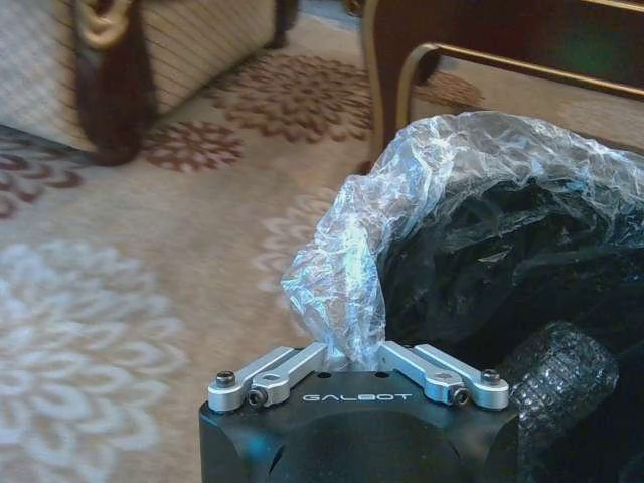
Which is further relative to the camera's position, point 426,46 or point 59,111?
point 59,111

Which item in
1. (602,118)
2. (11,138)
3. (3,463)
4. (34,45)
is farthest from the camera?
(602,118)

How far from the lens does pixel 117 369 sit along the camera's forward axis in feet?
1.65

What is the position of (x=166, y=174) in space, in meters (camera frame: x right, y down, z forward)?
(-0.326, -0.150, 0.802)

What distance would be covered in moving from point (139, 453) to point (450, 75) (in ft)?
4.74

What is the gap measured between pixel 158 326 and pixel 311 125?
0.66 metres

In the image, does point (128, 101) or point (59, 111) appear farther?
point (128, 101)

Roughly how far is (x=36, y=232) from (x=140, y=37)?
0.40 m

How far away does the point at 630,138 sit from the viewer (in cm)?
122.0

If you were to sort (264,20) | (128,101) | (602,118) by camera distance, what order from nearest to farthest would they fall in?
(128,101) < (264,20) < (602,118)

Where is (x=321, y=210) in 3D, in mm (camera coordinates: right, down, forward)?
(-11, -74, 784)

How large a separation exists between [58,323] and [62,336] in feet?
0.08

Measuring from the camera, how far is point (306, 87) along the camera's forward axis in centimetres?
119.2

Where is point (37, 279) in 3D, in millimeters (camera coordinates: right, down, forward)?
(-431, 46, 584)

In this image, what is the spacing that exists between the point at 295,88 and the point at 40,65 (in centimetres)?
68.3

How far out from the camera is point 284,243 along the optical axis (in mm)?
705

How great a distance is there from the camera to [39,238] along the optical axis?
639 mm

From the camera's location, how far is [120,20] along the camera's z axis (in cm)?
65.4

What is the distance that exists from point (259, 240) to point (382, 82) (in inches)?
13.39

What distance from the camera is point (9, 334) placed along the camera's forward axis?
1.697 feet

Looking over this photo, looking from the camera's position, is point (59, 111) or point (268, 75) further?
point (268, 75)

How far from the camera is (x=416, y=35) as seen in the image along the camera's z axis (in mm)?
592

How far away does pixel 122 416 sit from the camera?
18.24 inches
